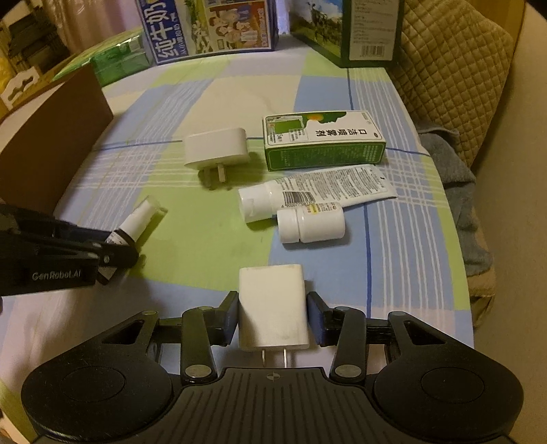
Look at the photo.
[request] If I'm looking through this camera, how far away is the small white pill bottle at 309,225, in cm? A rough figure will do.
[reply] 18
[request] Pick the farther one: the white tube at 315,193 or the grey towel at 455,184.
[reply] grey towel
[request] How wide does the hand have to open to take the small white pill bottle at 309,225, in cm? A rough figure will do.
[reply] 3
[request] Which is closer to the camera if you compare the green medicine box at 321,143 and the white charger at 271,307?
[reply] white charger
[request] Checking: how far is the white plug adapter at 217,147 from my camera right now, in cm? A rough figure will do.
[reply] 20
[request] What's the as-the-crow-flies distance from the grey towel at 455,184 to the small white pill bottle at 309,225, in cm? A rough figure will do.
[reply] 54
